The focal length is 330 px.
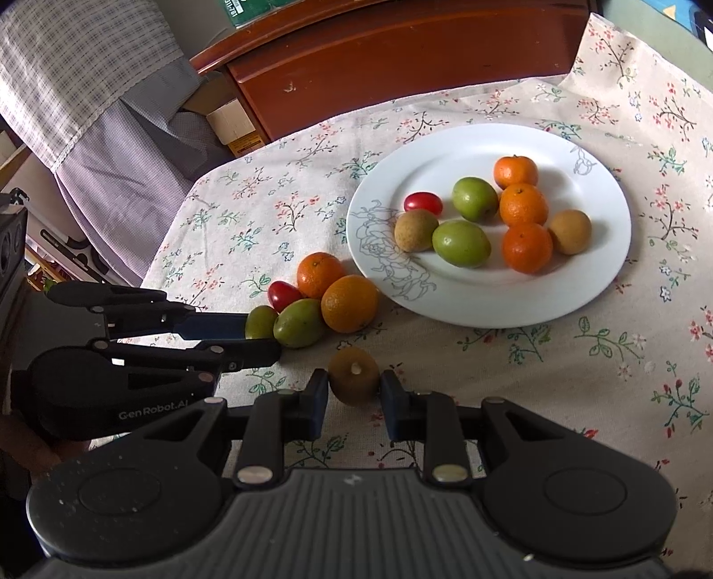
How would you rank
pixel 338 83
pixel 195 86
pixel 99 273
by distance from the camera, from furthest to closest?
1. pixel 99 273
2. pixel 195 86
3. pixel 338 83

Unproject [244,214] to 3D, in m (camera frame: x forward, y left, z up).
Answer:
(0.334, 0.114, 0.092)

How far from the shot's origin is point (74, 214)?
0.505 m

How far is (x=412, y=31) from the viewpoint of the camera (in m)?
0.261

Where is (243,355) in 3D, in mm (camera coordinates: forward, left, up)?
(177, 60, -31)

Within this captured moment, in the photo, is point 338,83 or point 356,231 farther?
point 338,83

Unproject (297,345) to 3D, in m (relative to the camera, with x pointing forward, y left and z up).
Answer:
(0.199, 0.033, -0.028)

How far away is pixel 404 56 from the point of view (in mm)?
290

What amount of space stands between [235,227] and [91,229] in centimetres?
49.8

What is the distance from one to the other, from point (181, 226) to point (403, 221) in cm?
30.6

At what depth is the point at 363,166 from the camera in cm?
30.2

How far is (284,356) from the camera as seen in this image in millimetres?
209

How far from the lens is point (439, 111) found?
299mm

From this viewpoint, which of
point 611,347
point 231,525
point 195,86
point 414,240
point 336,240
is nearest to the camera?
point 231,525

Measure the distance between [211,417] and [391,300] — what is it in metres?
0.143

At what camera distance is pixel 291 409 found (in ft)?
0.321

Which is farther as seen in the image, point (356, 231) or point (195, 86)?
point (195, 86)

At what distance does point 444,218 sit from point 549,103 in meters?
0.209

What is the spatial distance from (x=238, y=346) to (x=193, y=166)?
50.8cm

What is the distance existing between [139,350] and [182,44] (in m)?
0.838

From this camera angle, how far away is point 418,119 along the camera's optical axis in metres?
0.302

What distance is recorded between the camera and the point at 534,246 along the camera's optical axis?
15.8 cm

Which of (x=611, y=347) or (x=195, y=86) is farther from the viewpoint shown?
(x=195, y=86)
